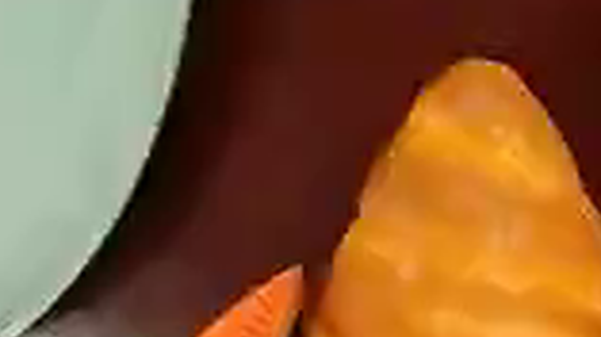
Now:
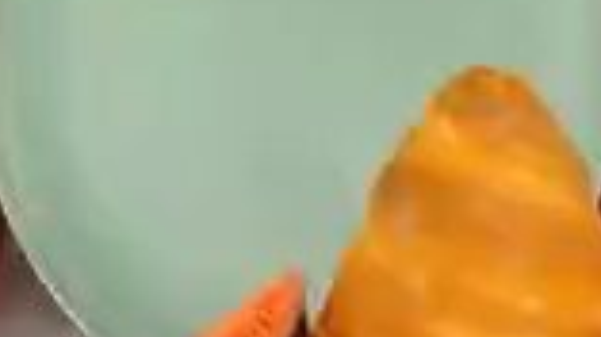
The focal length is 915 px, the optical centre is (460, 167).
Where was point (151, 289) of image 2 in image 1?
out of view
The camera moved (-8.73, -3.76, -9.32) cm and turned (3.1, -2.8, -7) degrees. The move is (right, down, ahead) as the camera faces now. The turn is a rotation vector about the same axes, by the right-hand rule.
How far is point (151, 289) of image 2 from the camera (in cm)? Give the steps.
Match in image 1: out of view, so can't triangulate
Depth ≈ 35.3 cm
